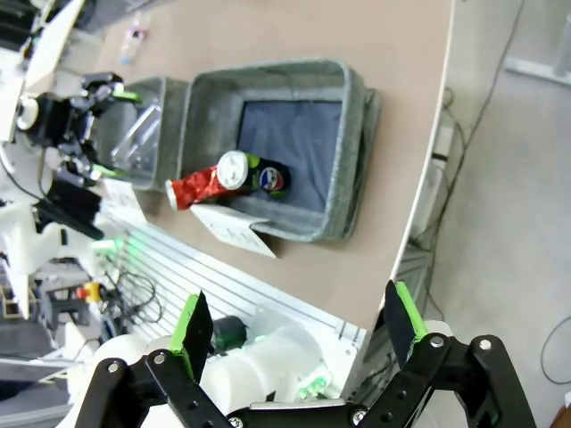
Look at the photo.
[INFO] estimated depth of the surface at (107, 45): 38.8 inches
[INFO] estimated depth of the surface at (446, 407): 41.5 inches
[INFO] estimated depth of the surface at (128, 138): 29.6 inches
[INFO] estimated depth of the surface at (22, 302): 58.1 inches
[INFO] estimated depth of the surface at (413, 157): 15.9 inches
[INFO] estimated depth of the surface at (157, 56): 29.6 inches
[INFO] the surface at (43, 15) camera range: 102.9 inches
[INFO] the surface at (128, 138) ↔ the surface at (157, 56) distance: 9.4 inches
